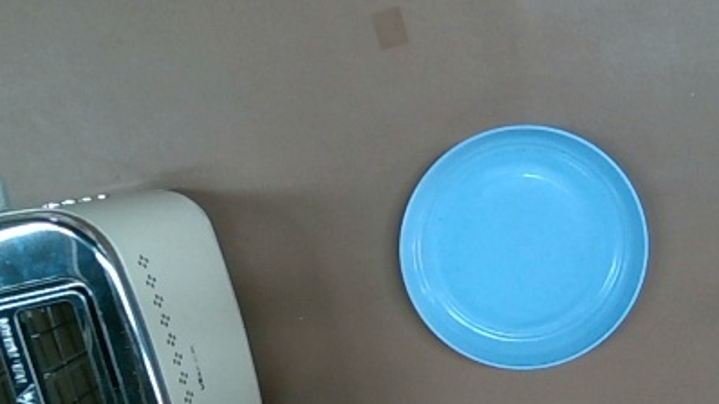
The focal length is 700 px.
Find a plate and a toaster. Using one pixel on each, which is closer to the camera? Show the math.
Plate: pixel (524, 224), depth ≈ 57.0 cm
Toaster: pixel (67, 345), depth ≈ 43.5 cm
Comparison: 43.5 < 57.0
Closer: toaster
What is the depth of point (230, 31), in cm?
55.7
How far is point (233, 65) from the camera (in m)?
0.561
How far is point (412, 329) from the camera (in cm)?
59.5
